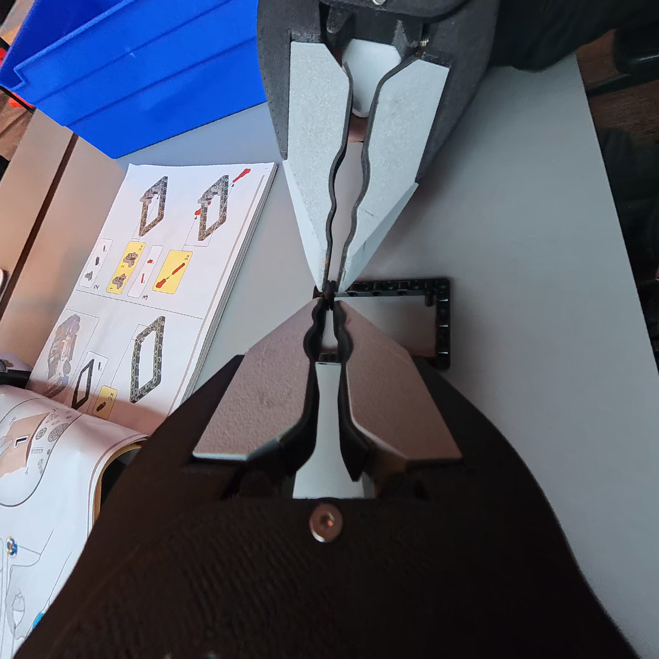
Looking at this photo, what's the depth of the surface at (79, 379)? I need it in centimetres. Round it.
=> I'd say 25 cm.
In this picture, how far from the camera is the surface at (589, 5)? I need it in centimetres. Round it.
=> Roughly 16 cm.
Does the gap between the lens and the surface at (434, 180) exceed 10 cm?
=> yes
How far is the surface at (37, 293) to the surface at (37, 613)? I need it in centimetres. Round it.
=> Best guess: 31 cm.
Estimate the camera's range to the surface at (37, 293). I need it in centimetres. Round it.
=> I'd say 32 cm.
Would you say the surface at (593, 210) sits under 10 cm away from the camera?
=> no
